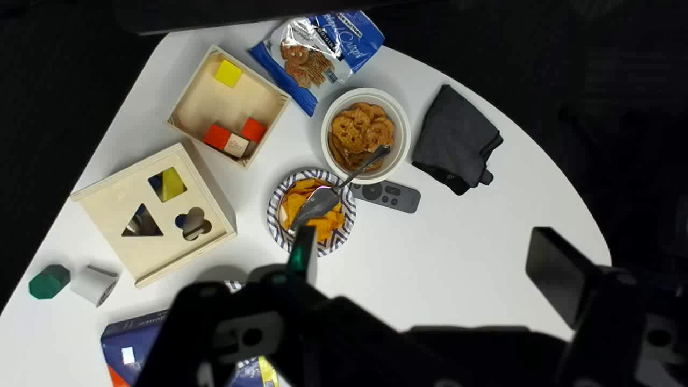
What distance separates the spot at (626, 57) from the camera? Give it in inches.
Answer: 69
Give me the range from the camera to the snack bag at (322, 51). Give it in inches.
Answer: 25
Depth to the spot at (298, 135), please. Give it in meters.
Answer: 0.67
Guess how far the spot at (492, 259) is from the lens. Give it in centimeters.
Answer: 82
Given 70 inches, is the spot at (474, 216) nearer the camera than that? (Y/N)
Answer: Y
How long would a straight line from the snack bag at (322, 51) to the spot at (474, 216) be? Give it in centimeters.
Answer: 43
